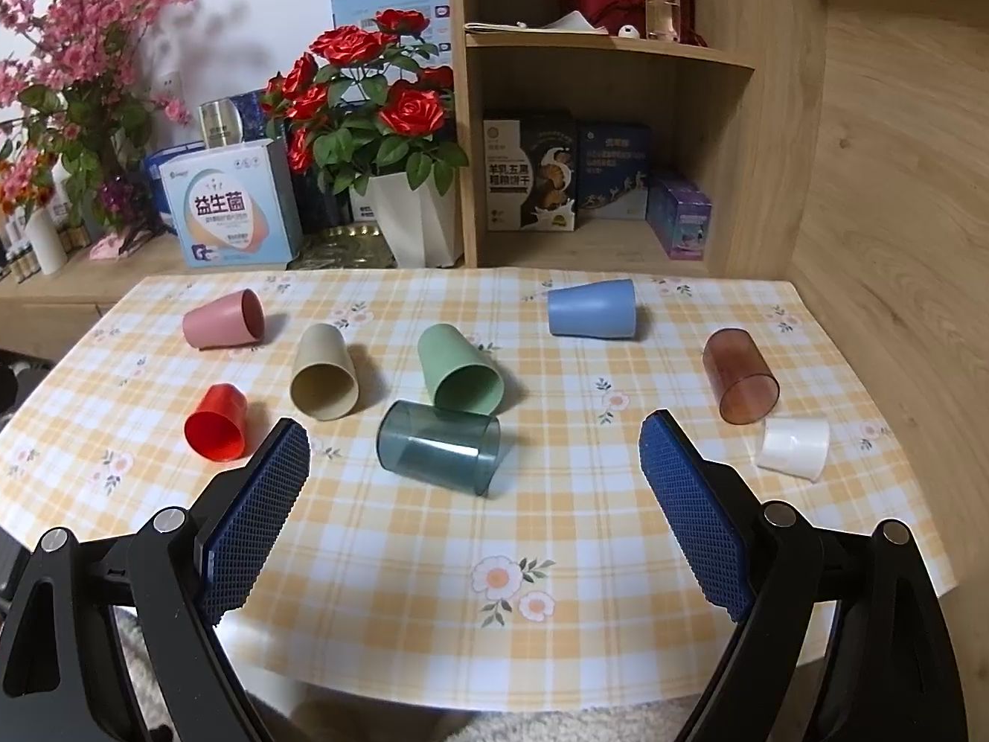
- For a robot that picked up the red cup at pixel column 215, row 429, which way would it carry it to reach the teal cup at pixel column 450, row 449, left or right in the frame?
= right
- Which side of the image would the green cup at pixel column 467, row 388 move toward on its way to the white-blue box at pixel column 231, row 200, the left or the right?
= left
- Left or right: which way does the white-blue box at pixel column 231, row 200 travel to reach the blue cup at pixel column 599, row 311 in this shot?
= right
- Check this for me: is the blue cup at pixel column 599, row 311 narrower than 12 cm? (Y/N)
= Y
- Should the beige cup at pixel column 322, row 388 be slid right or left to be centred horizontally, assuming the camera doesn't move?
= right
